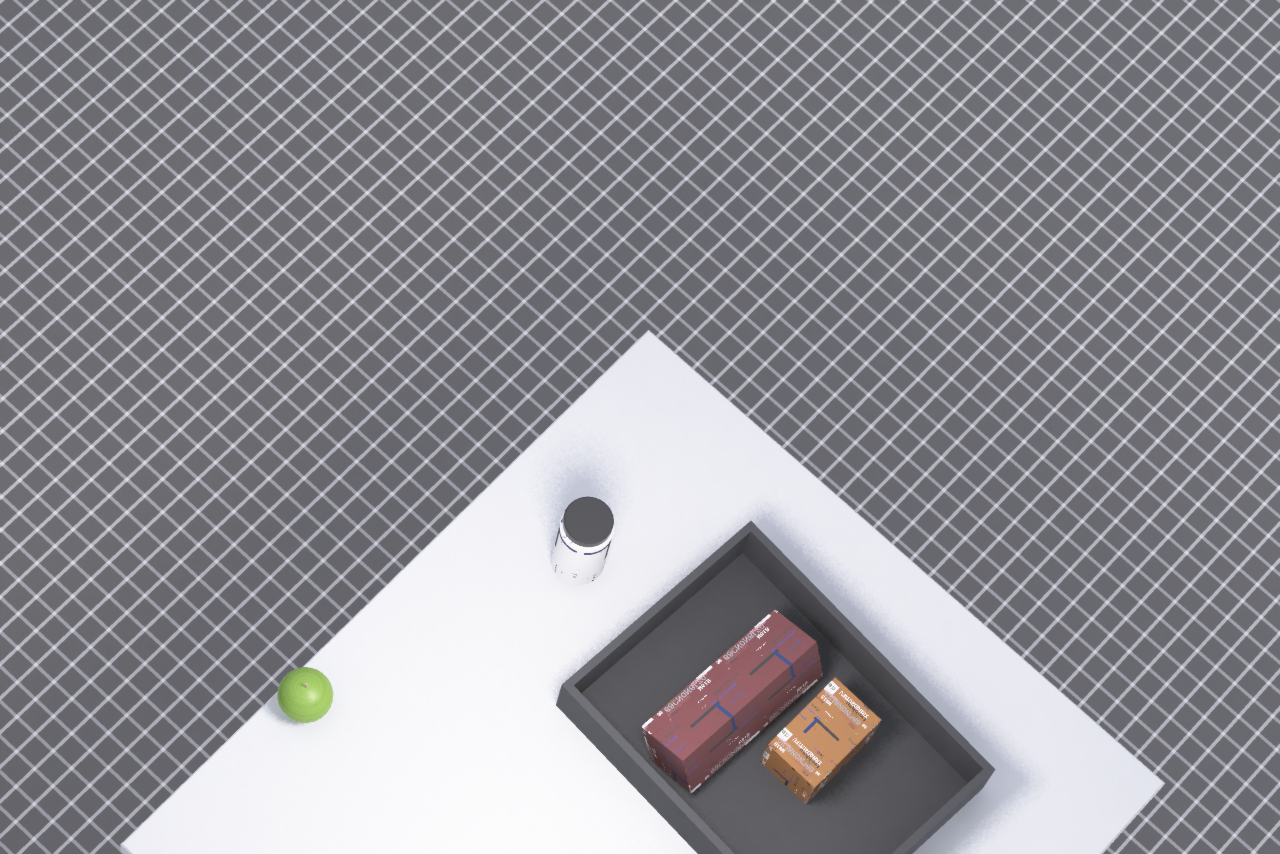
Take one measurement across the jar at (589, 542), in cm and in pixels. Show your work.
True size ≈ 6.0 cm
Edges: (557, 534), (609, 547)
Apparent size = sqrt((609 - 557)^2 + (547 - 534)^2) = 54 px
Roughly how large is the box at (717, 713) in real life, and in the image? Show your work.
True size ≈ 22.5 cm
Edges: (659, 766), (806, 634)
Apparent size = sqrt((806 - 659)^2 + (766 - 634)^2) = 198 px
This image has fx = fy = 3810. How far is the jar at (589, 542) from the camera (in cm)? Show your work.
Depth = focal length * true size / apparent size = 3810 * 6.0 / 54 = 423.3 cm
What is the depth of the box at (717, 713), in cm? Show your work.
Depth = focal length * true size / apparent size = 3810 * 22.5 / 198 = 433.0 cm
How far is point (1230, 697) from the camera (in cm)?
525.1
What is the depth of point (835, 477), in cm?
531.1
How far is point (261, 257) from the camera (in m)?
5.34
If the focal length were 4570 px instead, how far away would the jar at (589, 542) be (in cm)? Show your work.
Depth = focal length * true size / apparent size = 4570 * 6.0 / 54 = 507.8 cm
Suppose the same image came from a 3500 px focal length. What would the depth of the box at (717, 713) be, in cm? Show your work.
Depth = focal length * true size / apparent size = 3500 * 22.5 / 198 = 397.7 cm
